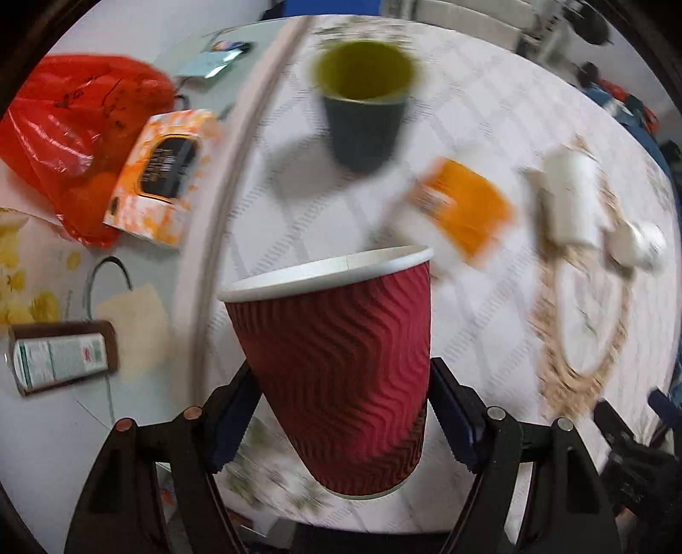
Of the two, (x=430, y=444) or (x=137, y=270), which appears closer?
(x=430, y=444)

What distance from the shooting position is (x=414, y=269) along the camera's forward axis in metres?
0.072

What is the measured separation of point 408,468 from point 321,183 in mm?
233

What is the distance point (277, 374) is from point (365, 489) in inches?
2.77

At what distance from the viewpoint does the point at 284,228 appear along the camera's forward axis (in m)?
0.232

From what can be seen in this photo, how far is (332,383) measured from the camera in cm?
7.0

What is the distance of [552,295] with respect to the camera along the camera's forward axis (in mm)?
212

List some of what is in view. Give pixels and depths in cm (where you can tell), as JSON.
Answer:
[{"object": "red plastic bag", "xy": [72, 136]}, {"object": "brown box", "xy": [59, 357]}, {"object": "dark red ribbed paper cup", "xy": [342, 362], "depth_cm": 6.8}, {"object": "tissue pack", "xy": [161, 180], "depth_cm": 18.8}]

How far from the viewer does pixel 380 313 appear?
68 millimetres

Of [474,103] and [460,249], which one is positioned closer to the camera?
[460,249]

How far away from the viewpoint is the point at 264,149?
0.776 ft

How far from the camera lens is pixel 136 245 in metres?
0.245

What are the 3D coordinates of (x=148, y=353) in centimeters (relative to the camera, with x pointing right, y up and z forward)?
(-22.9, -7.7, 23.8)

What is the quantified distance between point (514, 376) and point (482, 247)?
0.150m

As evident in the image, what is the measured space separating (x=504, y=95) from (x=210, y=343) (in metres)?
0.467

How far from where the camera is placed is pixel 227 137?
23.8cm

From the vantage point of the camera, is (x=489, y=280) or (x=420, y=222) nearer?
(x=420, y=222)

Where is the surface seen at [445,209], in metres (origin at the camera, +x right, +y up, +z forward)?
(0.068, 0.052, 0.156)
